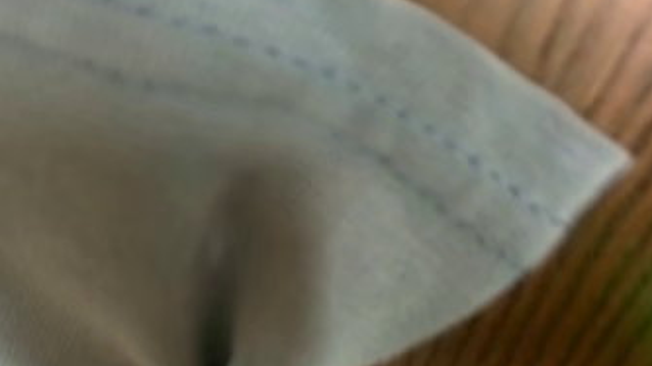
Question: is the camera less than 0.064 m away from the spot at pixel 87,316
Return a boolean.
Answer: false

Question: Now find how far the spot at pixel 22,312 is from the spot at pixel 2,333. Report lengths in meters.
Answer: Straight-line distance, the spot at pixel 2,333 to the spot at pixel 22,312: 0.005 m.

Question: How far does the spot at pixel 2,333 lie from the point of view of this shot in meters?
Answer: The distance from the camera to the spot at pixel 2,333 is 0.083 m.

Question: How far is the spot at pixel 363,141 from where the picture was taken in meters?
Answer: The spot at pixel 363,141 sits 0.073 m from the camera.

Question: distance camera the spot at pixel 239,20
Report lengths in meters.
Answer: The photo places the spot at pixel 239,20 at a depth of 0.064 m.

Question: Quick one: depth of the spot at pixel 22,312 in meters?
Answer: The camera sees the spot at pixel 22,312 at a depth of 0.081 m.

